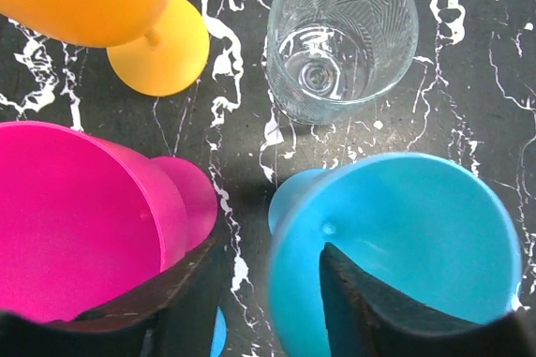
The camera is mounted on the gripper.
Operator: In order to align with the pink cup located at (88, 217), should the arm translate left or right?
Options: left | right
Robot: left
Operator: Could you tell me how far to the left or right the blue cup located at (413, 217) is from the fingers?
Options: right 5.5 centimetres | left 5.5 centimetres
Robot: right 5.5 centimetres
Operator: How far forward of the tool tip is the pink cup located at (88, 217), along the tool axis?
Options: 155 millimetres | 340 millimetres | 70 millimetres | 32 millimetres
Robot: 32 millimetres
